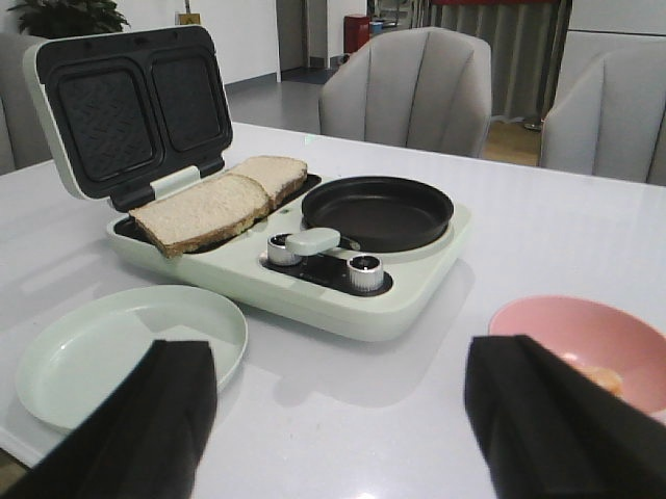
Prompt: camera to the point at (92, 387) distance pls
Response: 16.5 in

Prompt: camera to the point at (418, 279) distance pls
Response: 17.8 in

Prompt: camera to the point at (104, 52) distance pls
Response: 21.8 in

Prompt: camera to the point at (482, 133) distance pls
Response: 48.4 in

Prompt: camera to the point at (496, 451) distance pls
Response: 3.4 in

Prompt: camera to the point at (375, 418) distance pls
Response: 15.4 in

